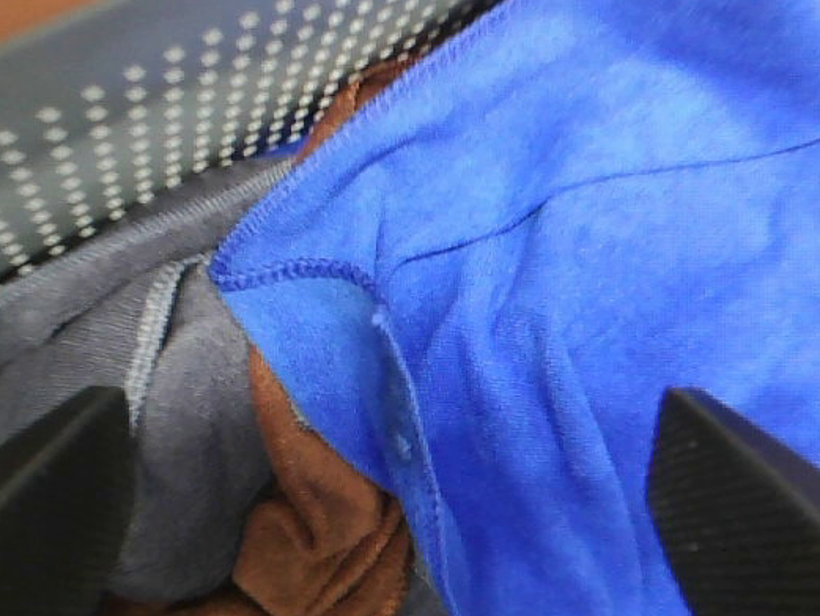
| EE-frame vertical error the grey perforated basket at (211,71) (centimetres; count up as positive) | 4.1 |
| the brown cloth at (321,560) offset above or below gripper aim (wrist camera) (centimetres; use signs: + is up) | -10.5 |
| forward gap from the fingertips along the approach axis to the grey cloth at (101,353) (centimetres) | 9.8 |
| measured fingertip distance to the royal-blue plush towel at (619,259) (centimetres) | 14.6 |
